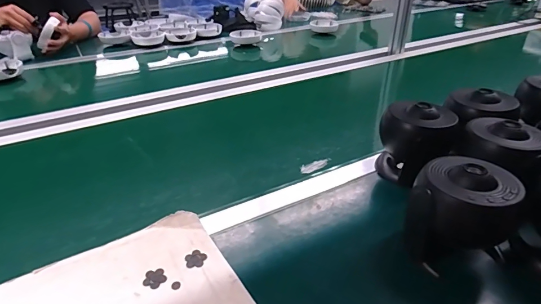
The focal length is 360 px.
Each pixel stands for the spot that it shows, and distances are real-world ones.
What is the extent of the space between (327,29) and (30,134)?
1.169 m

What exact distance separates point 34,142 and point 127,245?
1.454 ft

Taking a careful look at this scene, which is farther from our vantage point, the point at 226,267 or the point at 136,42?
the point at 136,42

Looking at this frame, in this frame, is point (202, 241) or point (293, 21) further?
point (293, 21)

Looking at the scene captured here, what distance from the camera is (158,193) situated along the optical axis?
1.880 ft

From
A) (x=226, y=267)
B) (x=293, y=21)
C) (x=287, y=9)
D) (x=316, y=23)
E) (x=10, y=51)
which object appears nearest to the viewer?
(x=226, y=267)

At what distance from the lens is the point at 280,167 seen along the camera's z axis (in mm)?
639

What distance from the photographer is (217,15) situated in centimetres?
162.6

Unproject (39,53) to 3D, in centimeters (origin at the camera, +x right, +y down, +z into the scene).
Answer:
(-78.8, -33.5, 122.2)

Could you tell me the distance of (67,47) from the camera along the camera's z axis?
4.356 ft

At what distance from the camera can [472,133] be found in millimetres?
527

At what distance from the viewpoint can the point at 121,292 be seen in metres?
0.411

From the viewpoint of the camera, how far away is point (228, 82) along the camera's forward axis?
100.2cm

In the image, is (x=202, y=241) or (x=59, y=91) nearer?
(x=202, y=241)

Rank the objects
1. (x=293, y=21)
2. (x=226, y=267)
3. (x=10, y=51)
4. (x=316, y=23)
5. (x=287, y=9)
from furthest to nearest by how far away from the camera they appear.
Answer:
(x=287, y=9) → (x=293, y=21) → (x=316, y=23) → (x=10, y=51) → (x=226, y=267)

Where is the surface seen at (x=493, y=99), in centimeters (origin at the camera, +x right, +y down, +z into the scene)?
(38.0, -9.0, 61.0)

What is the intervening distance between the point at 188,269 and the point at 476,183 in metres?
0.351

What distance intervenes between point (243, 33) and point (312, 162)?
880 mm

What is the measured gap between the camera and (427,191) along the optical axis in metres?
0.412

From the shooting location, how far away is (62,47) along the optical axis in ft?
4.171

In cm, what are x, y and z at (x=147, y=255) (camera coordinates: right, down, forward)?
(-15.5, 13.1, 45.3)

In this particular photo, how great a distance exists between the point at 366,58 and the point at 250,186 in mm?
778

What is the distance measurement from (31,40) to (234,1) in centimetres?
91.3
